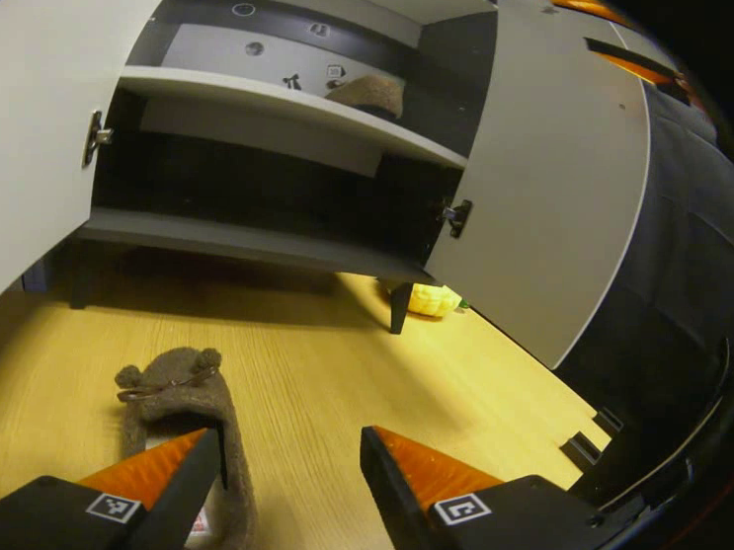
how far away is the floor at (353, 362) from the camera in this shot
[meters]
0.408
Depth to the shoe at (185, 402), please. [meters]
0.169
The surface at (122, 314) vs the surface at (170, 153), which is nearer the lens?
surface at (122, 314)
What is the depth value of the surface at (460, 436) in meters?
0.332
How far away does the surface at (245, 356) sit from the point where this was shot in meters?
0.337
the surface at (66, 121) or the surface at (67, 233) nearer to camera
surface at (66, 121)
